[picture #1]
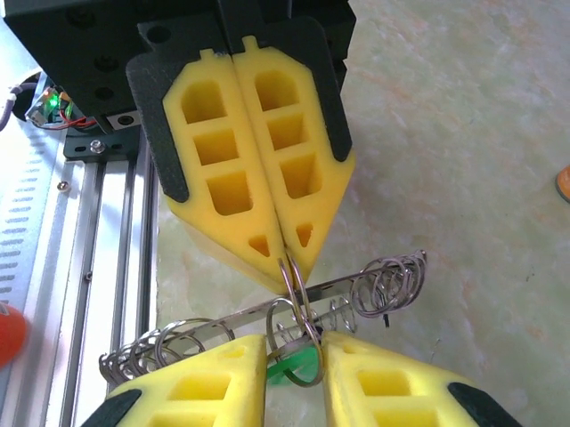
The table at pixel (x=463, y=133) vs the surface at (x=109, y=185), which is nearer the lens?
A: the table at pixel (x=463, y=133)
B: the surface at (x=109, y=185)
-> B
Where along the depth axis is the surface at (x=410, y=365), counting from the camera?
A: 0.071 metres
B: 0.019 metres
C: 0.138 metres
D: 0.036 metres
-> A
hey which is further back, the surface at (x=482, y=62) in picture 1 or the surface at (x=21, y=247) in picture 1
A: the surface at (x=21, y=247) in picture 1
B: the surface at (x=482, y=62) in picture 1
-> B
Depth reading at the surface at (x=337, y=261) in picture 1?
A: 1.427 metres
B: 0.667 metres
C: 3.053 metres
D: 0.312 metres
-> D
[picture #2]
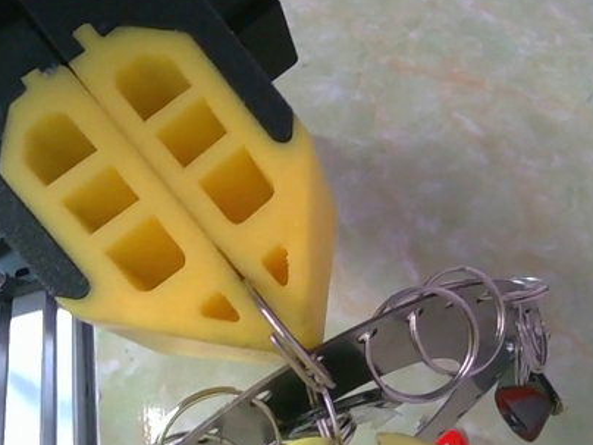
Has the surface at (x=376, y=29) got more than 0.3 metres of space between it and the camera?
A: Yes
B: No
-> A
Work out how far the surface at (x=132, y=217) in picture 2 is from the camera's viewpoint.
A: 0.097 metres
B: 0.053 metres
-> A
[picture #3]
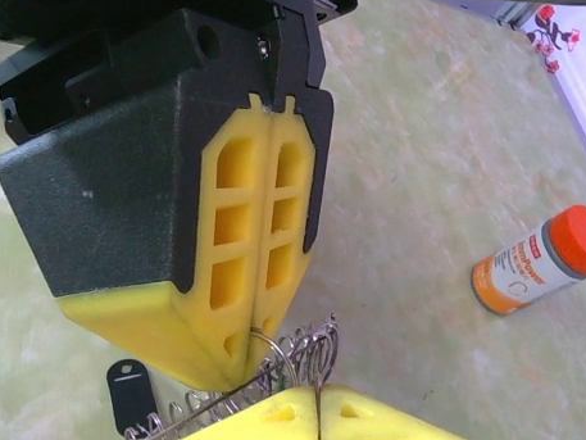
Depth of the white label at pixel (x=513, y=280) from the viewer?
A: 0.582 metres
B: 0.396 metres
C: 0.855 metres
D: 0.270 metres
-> B
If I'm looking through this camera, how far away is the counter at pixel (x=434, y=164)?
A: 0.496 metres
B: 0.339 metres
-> A
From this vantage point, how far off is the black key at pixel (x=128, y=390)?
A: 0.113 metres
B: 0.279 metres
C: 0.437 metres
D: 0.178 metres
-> B
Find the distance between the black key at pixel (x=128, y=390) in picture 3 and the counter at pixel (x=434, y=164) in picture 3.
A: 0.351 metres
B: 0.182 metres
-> A
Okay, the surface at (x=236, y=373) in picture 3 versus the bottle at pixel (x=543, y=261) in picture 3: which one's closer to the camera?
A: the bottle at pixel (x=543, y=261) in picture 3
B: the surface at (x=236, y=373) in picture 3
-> B
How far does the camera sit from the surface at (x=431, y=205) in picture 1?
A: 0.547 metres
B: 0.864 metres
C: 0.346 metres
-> C
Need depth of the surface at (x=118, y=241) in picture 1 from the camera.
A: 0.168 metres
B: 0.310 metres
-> B
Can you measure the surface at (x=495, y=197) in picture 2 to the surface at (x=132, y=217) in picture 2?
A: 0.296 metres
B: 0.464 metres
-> A
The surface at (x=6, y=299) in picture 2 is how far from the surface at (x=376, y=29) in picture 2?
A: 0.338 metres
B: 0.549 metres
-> A
